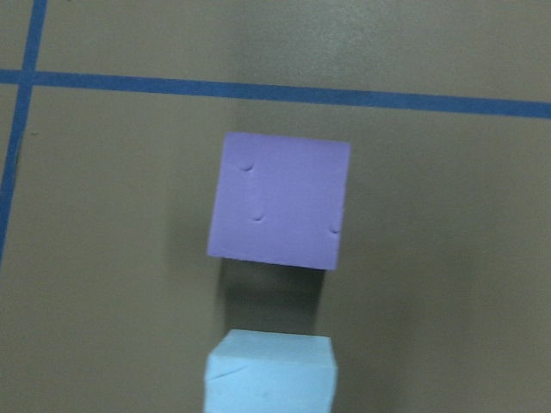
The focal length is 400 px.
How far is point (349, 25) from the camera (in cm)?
25.7
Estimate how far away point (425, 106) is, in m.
0.25
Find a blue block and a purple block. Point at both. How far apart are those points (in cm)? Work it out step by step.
Blue block: at (259, 372), depth ≈ 18.6 cm
Purple block: at (280, 194), depth ≈ 18.7 cm
Offset across the image ≈ 8.4 cm
Depth offset = 18.7 - 18.6 = 0.1 cm
Distance = sqrt(offset across the image^2 + depth offset^2) = sqrt(8.4^2 + 0.1^2) = 8.4 cm
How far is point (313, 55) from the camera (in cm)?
25.6
